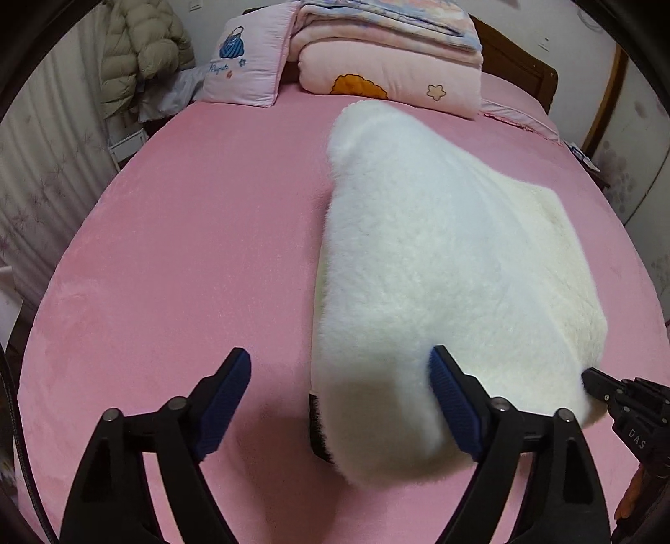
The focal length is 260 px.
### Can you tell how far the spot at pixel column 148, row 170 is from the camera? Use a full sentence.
Relative to the camera, the spot at pixel column 148, row 170 sits at a depth of 0.448 m.

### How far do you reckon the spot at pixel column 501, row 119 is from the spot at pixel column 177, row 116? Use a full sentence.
A straight line from the spot at pixel column 501, row 119 to the spot at pixel column 177, row 116 would be 1.257 m long.

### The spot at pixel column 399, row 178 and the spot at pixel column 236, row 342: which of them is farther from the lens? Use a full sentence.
Comparing the spot at pixel column 236, row 342 and the spot at pixel column 399, row 178, the more distant object is the spot at pixel column 236, row 342.

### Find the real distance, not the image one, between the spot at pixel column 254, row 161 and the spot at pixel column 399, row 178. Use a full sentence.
Taking depth into account, the spot at pixel column 254, row 161 and the spot at pixel column 399, row 178 are 0.413 m apart.

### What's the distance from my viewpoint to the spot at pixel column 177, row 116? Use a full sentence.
The spot at pixel column 177, row 116 has a depth from the camera of 0.637 m.

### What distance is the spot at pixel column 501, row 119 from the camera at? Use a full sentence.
Looking through the camera, the spot at pixel column 501, row 119 is about 0.760 m away.

